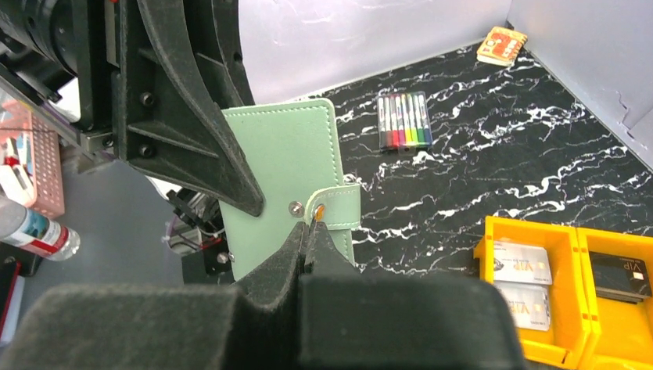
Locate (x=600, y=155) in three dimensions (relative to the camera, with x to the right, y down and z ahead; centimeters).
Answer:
(49.8, -5.4, 60.9)

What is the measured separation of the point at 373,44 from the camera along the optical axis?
0.79 m

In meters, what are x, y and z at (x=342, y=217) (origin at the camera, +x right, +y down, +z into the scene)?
(0.008, 0.016, 0.165)

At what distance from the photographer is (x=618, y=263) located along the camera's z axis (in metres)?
0.48

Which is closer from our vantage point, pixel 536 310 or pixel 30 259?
pixel 536 310

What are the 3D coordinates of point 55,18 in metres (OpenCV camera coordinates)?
(-0.141, -0.086, 0.175)

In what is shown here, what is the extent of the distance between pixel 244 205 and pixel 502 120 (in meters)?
0.66

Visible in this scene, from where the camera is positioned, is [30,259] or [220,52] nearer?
[220,52]

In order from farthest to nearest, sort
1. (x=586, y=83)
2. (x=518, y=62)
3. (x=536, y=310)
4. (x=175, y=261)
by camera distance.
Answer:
(x=518, y=62)
(x=586, y=83)
(x=175, y=261)
(x=536, y=310)

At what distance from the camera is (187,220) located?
0.52 m

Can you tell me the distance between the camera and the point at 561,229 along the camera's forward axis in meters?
0.47

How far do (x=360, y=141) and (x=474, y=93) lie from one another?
0.894 feet

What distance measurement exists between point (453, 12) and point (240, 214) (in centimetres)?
80.4

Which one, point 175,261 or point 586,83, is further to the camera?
point 586,83

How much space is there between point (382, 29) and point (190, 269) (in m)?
0.64

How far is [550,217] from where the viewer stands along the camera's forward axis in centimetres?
56.2

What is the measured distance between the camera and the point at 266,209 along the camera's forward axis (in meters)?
0.18

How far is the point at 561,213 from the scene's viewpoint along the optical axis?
1.847ft

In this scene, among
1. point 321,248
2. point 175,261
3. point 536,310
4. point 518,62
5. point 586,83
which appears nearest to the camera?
point 321,248

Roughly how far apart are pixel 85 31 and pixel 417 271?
0.51 metres

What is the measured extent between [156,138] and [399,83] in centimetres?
68.2

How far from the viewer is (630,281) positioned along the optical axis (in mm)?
469

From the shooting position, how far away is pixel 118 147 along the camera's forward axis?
181 millimetres
